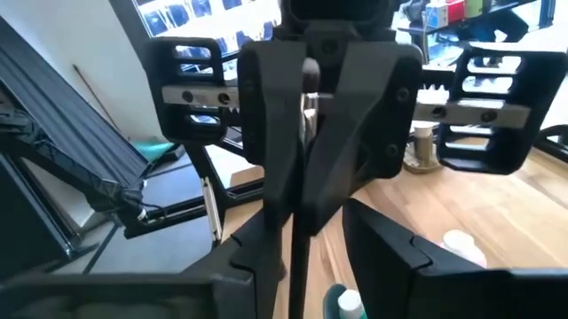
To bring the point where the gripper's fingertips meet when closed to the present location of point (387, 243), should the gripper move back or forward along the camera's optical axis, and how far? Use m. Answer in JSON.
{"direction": "back", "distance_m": 0.039}

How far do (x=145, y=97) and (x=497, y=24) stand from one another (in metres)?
3.719

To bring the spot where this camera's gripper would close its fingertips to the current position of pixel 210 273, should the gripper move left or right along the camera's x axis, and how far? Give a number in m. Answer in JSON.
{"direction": "left", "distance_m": 0.026}

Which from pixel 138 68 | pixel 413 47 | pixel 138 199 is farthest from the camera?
pixel 138 68

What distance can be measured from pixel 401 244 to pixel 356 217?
2.0 cm

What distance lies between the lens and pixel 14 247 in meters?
2.238

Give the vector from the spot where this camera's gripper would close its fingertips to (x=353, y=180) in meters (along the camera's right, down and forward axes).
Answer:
(0.014, -0.010, 0.003)

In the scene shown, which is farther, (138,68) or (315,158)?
(138,68)

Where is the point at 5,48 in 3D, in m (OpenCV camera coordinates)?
(-2.177, -0.853, 2.191)

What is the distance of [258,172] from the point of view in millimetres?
859

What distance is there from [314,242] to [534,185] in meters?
0.425

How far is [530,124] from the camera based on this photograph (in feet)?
0.400

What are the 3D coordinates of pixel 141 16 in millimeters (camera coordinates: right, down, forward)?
(-281, -271, 539)

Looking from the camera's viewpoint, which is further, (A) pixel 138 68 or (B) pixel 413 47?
(A) pixel 138 68

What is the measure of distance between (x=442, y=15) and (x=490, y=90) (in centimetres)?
233.4

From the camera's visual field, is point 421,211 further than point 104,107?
No

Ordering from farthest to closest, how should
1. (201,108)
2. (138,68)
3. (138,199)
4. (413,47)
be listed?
(138,68) > (138,199) > (201,108) > (413,47)

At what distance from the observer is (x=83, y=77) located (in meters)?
3.249

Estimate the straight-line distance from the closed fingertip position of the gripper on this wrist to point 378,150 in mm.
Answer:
43

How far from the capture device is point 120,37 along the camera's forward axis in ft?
10.288

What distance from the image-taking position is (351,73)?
4.35 inches

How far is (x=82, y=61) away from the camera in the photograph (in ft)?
10.423

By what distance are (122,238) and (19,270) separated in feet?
2.691

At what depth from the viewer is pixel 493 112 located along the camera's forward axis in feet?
0.414

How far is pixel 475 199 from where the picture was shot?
1.783 feet

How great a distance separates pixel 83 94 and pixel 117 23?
2.927 feet

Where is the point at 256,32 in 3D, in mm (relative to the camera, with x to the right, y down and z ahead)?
(-385, -1487, 3349)
